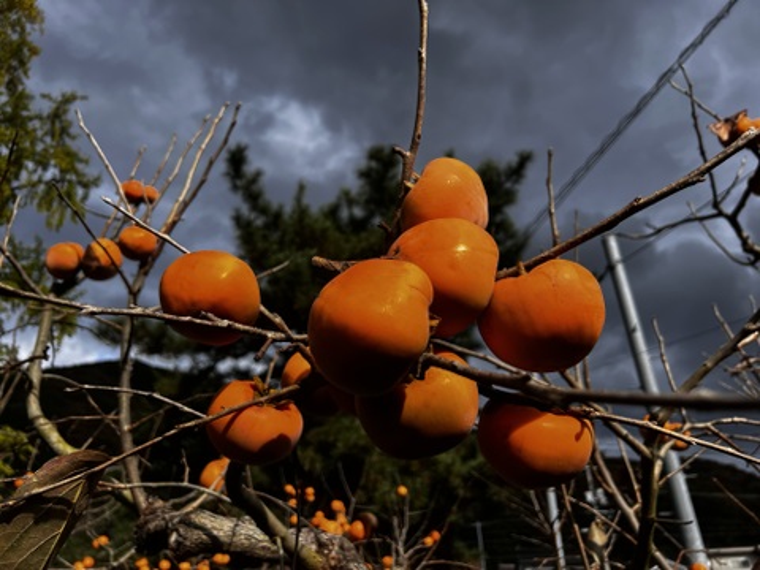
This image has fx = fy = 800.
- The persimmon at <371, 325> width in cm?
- 7 centimeters.
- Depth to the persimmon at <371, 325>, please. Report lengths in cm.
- 39 centimeters.
